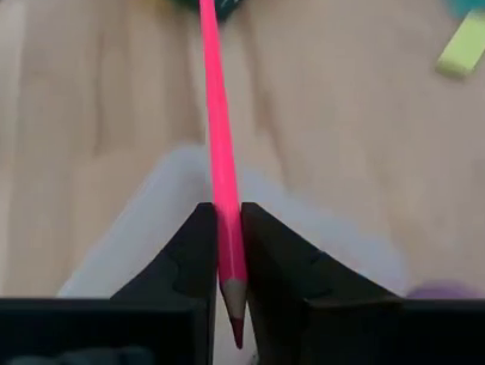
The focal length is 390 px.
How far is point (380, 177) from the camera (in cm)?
22.2
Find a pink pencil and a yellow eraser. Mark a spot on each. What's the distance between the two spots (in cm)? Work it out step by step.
Pink pencil: at (232, 271), depth: about 8.9 cm
Yellow eraser: at (464, 52), depth: about 23.6 cm
Offset in the image plane: about 18.4 cm
Depth offset = 23.6 - 8.9 = 14.7 cm
Total distance = sqrt(offset in the image plane^2 + depth offset^2) = sqrt(18.4^2 + 14.7^2) = 23.6 cm
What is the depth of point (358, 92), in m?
0.246
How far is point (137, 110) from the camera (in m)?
0.275
